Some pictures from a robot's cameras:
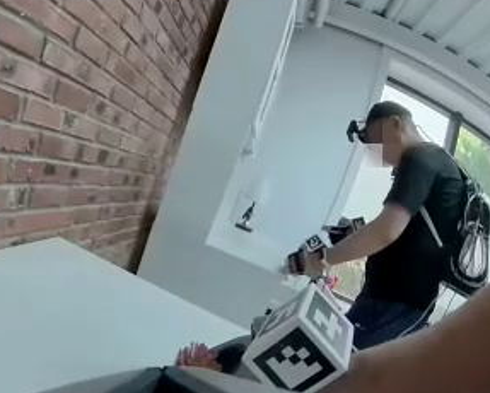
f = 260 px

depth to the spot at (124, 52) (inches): 23.3
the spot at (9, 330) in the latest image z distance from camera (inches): 8.2
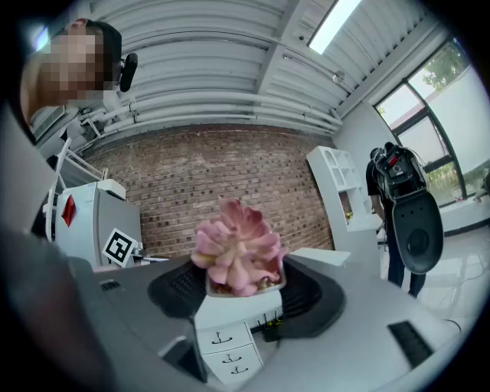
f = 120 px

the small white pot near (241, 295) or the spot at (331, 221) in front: small white pot near (241, 295)
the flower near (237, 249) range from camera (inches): 2.8
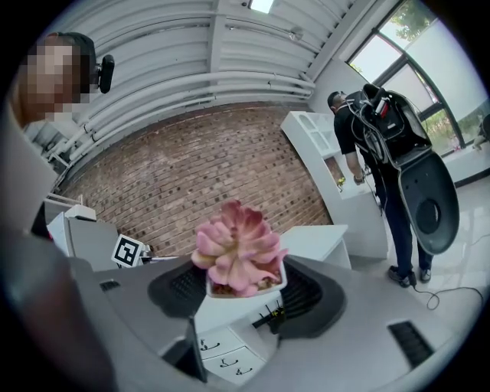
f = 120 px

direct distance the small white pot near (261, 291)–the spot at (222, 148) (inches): 50.1
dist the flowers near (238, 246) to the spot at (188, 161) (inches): 47.0
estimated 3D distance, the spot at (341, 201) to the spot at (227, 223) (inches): 55.8
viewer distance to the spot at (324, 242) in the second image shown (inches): 52.5
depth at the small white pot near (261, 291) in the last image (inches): 2.6
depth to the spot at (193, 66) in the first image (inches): 42.0
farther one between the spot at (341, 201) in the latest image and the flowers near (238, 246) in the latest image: spot at (341, 201) in the latest image
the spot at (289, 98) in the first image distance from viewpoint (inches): 88.7
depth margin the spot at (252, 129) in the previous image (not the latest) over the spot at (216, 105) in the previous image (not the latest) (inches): 15.2
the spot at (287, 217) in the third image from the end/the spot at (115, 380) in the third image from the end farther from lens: spot at (287, 217) in the third image from the end
